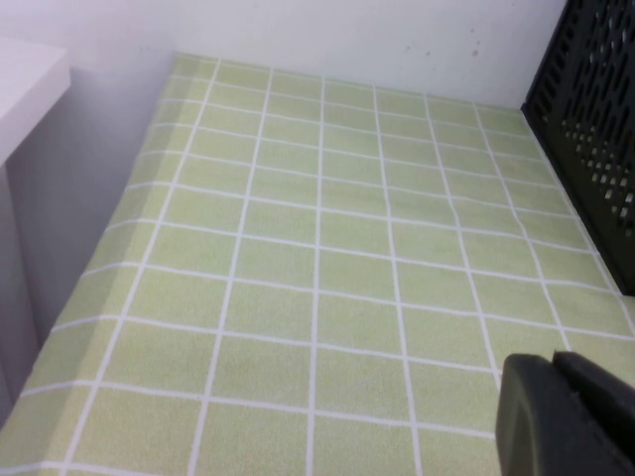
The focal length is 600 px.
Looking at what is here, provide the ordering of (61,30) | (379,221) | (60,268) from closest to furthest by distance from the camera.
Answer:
1. (379,221)
2. (61,30)
3. (60,268)

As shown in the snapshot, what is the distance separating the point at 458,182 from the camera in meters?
0.478

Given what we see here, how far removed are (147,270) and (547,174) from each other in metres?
0.348

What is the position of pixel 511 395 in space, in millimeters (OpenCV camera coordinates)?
(34, 27, 110)

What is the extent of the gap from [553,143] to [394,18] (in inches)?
7.19

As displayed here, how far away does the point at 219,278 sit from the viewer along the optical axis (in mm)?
345

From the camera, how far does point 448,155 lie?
0.512 meters

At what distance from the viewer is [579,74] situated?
512mm

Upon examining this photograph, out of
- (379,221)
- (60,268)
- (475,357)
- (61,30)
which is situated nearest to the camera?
(475,357)

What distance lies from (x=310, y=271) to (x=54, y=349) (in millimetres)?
145

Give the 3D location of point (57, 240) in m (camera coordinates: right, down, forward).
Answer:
(-0.306, -0.004, 0.707)

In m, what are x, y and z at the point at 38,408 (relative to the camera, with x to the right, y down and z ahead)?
(-0.122, 0.071, 0.264)

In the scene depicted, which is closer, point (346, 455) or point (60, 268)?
point (346, 455)

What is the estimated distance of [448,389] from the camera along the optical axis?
0.311 meters

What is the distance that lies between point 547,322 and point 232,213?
0.680 feet

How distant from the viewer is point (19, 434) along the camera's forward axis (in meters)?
0.252

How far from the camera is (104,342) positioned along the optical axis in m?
0.295

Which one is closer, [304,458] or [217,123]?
[304,458]

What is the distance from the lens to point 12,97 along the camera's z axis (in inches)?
18.48

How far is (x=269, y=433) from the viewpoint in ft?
0.893

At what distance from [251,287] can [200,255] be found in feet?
0.126

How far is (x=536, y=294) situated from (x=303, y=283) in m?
0.151
